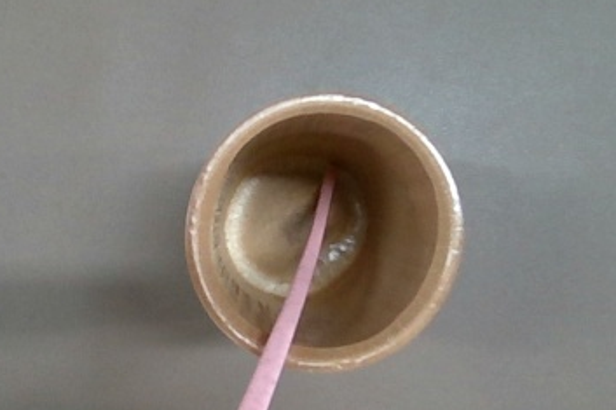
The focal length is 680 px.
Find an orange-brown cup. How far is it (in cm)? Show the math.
Location: (423, 274)
Edges: (194, 185), (452, 278)
Span in pixels = √((452 − 194)² + (278 − 185)²) = 274 px
Actual span ≈ 8.0 cm
Distance = focal length × actual span / span in pixels = 680 × 8.0 / 274 = 19.9 cm
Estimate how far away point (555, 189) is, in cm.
31.5
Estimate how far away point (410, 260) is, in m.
0.214
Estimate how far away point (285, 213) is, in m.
0.278
